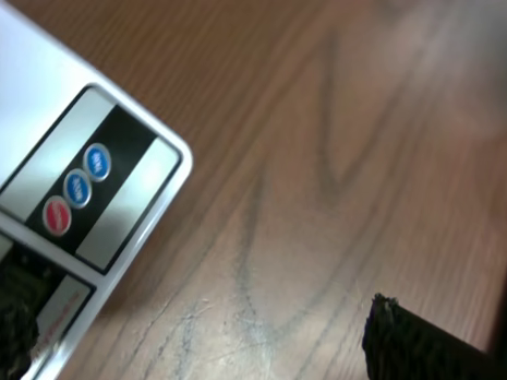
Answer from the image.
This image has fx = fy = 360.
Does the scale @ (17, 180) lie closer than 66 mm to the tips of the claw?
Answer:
no
